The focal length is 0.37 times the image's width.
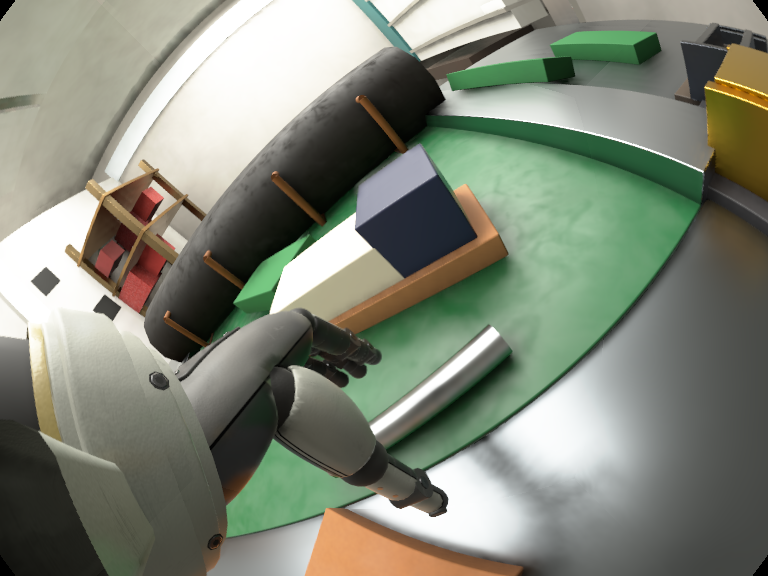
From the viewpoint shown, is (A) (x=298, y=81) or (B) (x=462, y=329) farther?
(A) (x=298, y=81)

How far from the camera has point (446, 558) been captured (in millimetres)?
114

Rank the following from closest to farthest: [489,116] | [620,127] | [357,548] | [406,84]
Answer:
1. [357,548]
2. [620,127]
3. [489,116]
4. [406,84]

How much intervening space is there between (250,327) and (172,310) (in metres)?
0.80

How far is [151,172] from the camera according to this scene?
66.01 inches

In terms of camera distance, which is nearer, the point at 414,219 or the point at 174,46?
the point at 414,219

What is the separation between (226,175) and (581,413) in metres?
3.20

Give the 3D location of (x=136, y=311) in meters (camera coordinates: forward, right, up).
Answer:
(1.580, -1.910, -0.181)

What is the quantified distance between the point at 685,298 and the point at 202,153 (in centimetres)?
330.8

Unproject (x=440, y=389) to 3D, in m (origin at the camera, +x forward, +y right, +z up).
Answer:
(0.187, 0.040, -0.071)

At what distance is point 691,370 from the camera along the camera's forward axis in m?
0.10

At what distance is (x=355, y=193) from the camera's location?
2.035ft

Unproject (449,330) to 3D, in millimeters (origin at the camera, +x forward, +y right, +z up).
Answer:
(245, 58, -38)

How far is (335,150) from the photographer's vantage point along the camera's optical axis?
0.56 meters

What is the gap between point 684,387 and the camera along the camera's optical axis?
9.6 cm

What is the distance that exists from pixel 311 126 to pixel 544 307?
584mm

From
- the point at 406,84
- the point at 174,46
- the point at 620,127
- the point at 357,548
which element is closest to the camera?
the point at 357,548

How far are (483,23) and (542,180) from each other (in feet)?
5.87

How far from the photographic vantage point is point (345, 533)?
0.518ft

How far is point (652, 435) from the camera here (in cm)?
9.8

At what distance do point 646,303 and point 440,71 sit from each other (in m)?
2.64

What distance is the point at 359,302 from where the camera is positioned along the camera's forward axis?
29.7 centimetres

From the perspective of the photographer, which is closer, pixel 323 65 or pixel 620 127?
pixel 620 127
